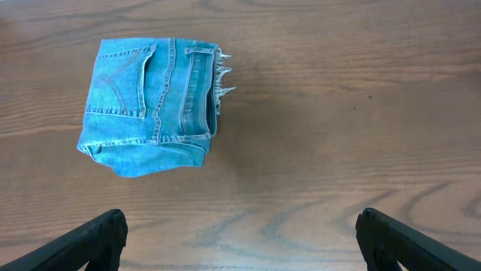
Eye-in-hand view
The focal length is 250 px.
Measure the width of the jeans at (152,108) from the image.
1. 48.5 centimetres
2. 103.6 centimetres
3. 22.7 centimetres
3
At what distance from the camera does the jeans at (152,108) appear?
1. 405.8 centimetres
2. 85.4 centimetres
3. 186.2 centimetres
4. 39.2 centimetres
4
